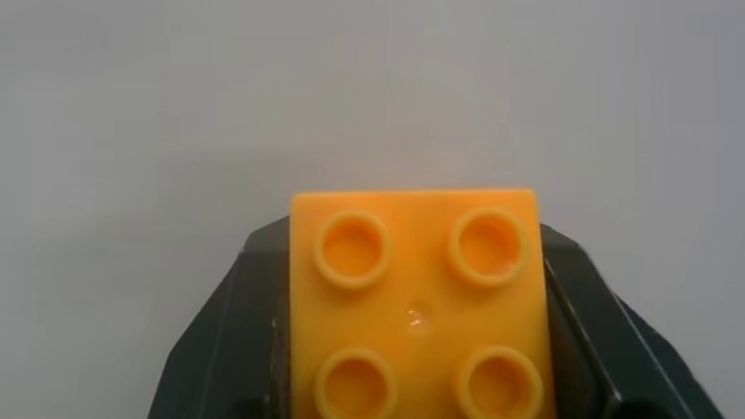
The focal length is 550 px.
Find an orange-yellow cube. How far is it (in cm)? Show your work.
Position in the image: (420, 351)
Opposite edges: (290, 322), (546, 320)
Size in pixels = sqrt((546 - 290)^2 + (322 - 320)^2) = 256 px
True size: about 3.3 cm
Depth = focal length * true size / size in pixels = 550 * 3.3 / 256 = 7.1 cm
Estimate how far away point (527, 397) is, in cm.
6.5
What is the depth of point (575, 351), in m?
0.063
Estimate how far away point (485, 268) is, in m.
0.072
